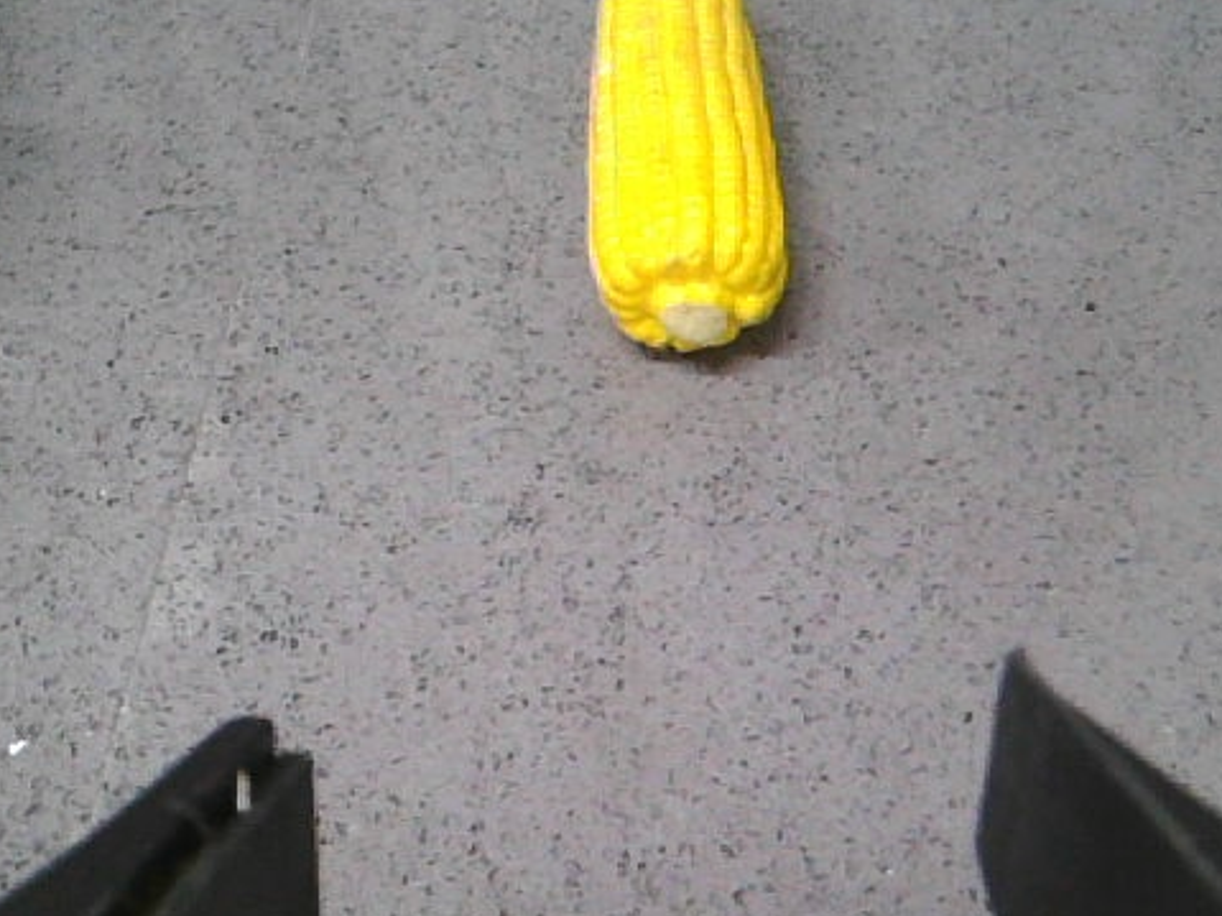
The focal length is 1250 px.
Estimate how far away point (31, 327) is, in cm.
34.6
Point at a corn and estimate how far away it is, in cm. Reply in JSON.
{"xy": [682, 126], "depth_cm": 32.8}
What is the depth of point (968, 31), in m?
0.423
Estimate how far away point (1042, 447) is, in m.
0.321
